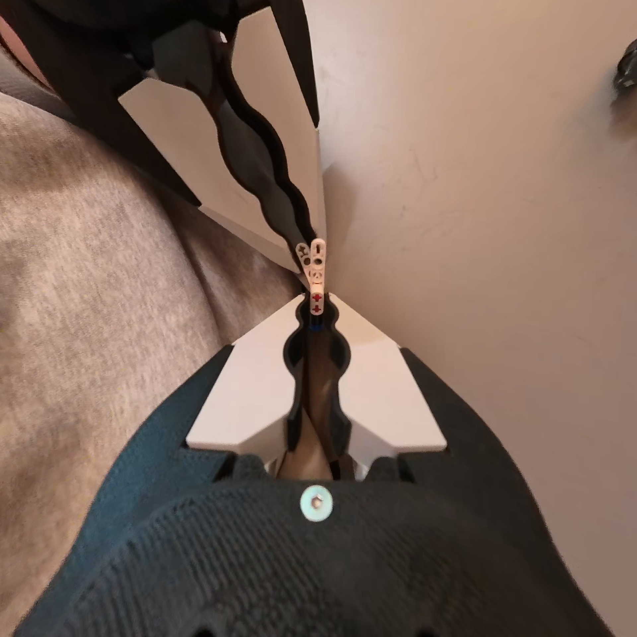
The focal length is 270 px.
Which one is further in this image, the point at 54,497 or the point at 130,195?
the point at 130,195

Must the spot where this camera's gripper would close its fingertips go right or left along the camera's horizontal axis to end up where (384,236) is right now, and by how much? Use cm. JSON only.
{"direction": "right", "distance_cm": 3.8}

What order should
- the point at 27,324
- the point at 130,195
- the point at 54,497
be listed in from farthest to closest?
1. the point at 130,195
2. the point at 27,324
3. the point at 54,497

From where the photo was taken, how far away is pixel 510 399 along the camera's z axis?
0.14m

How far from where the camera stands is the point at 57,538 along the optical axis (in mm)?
107

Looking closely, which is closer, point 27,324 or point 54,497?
point 54,497

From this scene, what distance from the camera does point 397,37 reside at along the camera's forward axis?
14.5 centimetres

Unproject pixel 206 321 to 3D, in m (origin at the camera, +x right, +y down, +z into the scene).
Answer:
(-0.067, 0.002, 0.160)

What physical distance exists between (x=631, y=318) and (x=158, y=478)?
19.6cm

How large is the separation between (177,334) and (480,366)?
6.49 inches

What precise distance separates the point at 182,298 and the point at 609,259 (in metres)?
0.22

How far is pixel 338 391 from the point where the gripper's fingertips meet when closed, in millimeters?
83

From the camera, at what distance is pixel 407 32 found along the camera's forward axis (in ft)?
0.47

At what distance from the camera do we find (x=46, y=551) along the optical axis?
105 millimetres

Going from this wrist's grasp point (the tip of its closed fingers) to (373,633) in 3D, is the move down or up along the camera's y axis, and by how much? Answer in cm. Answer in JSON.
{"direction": "down", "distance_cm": 5.8}

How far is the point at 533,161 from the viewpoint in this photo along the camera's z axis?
0.433 ft

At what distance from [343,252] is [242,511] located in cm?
13.7

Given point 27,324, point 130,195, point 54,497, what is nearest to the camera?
point 54,497

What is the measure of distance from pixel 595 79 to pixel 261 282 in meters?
0.20

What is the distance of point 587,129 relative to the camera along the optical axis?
12.6 centimetres

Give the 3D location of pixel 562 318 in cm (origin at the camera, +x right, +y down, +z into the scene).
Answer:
(12.1, 0.0, 13.2)

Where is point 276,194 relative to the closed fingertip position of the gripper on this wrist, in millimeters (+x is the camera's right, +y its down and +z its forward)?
(-26, -64, 16)

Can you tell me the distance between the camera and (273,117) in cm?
11.2

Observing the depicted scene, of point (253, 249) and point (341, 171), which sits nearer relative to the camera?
point (341, 171)

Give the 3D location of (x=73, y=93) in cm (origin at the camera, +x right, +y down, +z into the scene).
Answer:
(-8.0, -7.3, 8.7)

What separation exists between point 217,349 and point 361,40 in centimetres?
19.5

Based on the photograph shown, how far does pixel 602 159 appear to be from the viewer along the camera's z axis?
125 millimetres
